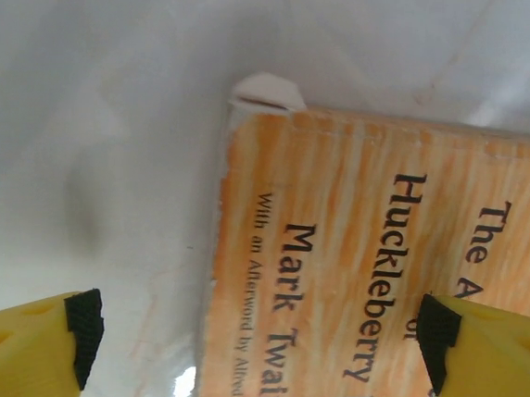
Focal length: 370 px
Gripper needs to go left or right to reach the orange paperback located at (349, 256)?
right

